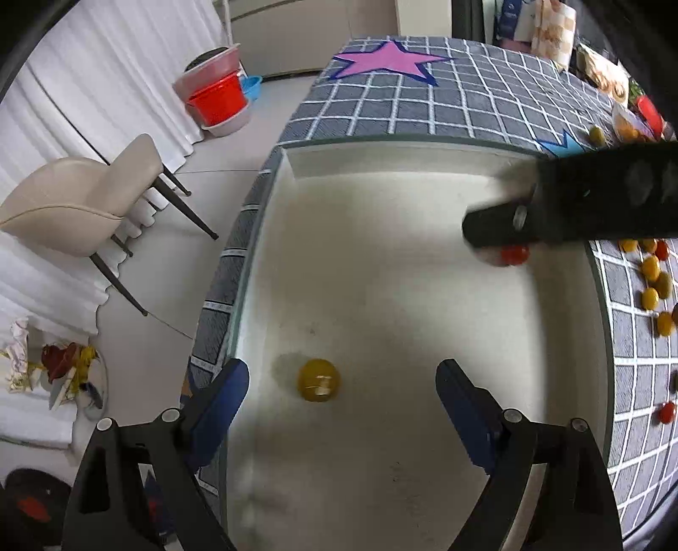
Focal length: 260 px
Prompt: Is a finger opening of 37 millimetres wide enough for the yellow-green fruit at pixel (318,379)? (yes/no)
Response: yes

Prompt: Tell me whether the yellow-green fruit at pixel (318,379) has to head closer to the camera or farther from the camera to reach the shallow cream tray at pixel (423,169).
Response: farther

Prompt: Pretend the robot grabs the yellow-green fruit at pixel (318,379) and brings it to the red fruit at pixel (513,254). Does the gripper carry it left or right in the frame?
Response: right

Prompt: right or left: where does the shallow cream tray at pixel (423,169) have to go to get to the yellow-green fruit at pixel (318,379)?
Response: left

